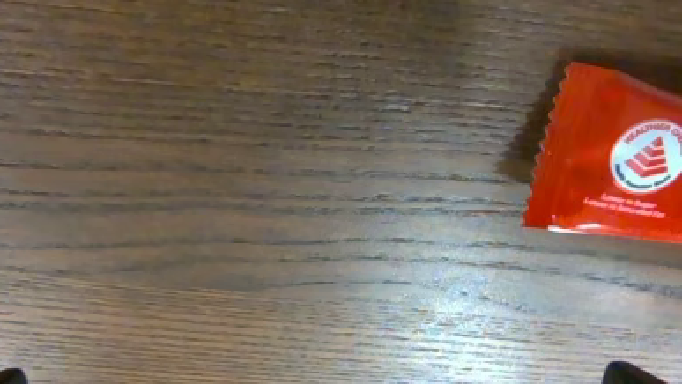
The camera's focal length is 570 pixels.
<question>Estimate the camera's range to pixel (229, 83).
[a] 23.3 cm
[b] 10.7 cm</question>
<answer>[b]</answer>
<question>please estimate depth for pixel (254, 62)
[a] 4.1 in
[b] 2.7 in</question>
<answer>[a]</answer>
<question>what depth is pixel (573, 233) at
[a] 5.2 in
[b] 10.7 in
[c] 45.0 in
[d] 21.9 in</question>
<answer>[a]</answer>
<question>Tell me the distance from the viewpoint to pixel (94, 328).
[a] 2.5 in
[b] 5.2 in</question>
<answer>[b]</answer>
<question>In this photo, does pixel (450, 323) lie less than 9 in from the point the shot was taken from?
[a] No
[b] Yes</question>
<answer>[b]</answer>
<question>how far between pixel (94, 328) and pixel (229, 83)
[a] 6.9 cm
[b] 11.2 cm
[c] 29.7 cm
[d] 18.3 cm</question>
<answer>[a]</answer>
